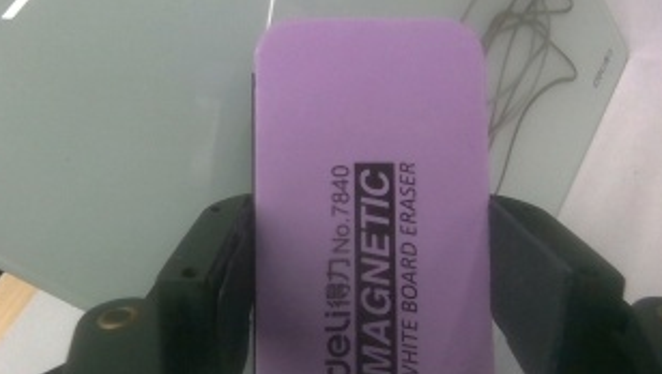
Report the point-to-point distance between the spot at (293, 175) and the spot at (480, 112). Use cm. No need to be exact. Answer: 4
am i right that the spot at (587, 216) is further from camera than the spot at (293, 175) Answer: yes
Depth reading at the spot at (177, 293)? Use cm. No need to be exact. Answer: 7
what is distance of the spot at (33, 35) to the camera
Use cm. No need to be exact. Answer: 10
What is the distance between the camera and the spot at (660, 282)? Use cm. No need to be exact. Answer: 17
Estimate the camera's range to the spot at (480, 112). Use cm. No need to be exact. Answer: 9
